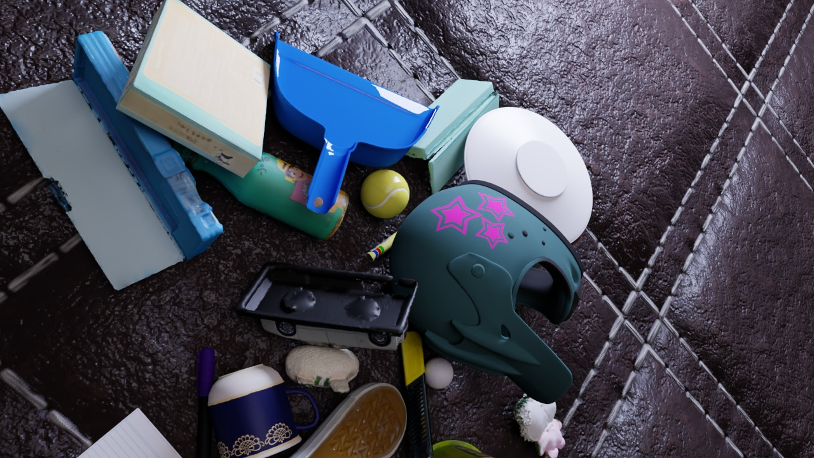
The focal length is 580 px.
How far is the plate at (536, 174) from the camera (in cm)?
85.3
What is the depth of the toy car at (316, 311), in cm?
66.7
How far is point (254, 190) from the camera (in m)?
0.665
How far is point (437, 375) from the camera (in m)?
0.746
